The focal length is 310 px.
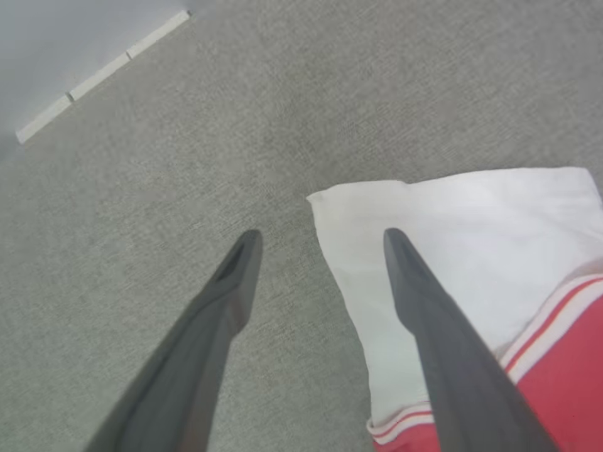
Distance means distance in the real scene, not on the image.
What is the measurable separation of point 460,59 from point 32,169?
245 mm

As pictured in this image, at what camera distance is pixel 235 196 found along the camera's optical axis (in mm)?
163

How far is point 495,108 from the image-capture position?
0.142 m

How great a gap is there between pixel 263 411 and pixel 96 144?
171 millimetres

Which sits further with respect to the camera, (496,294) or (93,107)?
(93,107)

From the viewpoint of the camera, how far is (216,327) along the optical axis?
0.077 m

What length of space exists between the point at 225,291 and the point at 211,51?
0.468 feet

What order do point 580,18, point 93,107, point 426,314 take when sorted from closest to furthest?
point 426,314 < point 580,18 < point 93,107

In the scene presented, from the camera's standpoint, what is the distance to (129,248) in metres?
0.174

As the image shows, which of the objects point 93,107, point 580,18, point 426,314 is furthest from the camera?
point 93,107

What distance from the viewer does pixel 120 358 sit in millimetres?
176

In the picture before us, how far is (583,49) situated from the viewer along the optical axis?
0.135 metres

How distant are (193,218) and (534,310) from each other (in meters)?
0.180

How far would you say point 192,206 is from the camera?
167mm

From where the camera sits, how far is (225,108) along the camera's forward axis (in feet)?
0.542

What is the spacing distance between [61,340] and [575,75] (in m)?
0.310

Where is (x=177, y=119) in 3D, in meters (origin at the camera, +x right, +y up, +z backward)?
(-0.066, 0.057, -0.170)

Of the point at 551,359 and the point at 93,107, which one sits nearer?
the point at 551,359

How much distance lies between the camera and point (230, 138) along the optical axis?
0.164m

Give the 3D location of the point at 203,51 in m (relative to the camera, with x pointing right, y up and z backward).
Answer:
(-0.053, 0.095, -0.169)

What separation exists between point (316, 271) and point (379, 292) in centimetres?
3.3

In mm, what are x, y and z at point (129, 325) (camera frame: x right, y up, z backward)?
(-91, -53, -174)
